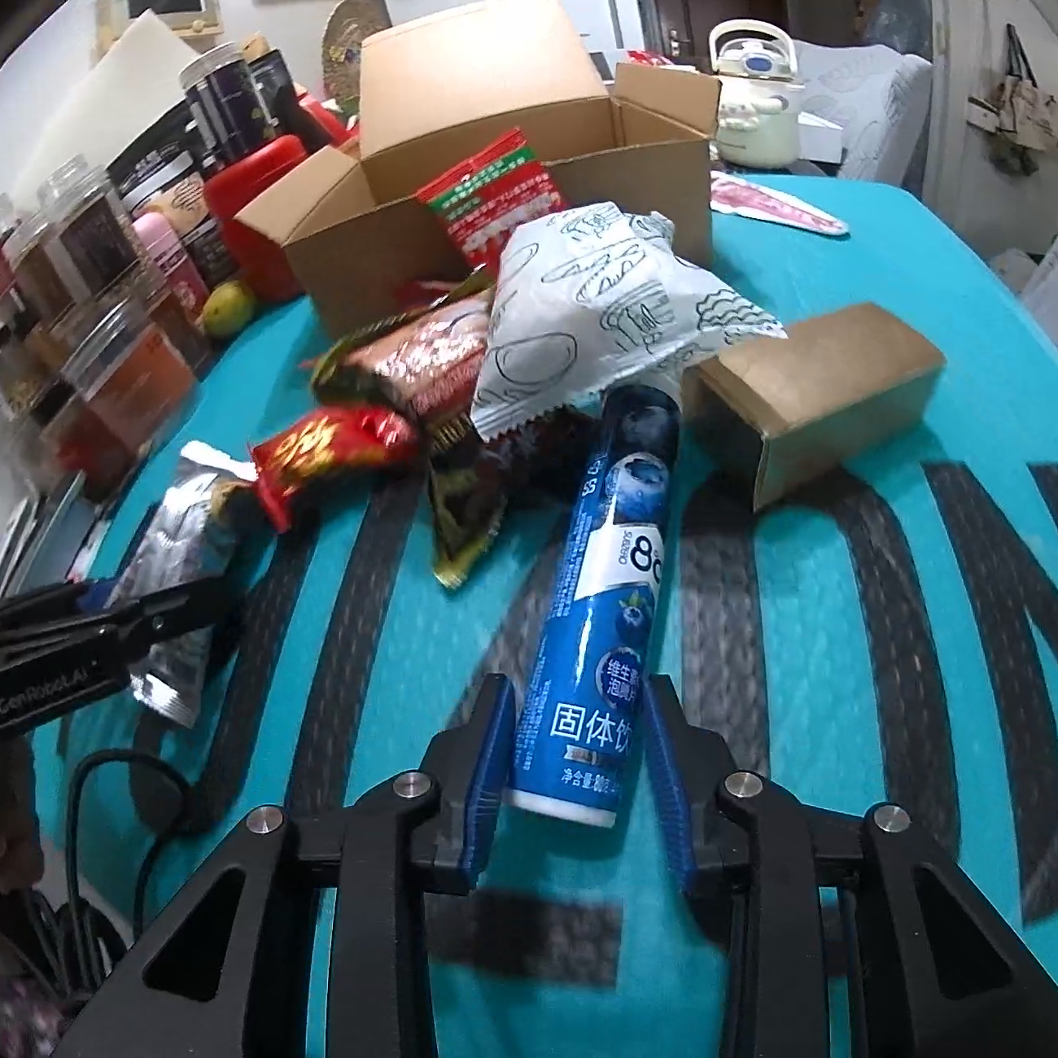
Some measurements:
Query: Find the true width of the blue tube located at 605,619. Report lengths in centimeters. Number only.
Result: 2.6
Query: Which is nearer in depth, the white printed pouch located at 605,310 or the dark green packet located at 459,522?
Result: white printed pouch
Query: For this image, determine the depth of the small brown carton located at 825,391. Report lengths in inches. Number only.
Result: 5.5
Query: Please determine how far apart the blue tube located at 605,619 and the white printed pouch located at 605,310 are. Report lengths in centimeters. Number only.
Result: 8.1
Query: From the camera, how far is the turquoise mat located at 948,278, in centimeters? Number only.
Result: 22.4
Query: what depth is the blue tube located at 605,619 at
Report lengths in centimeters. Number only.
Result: 11.8
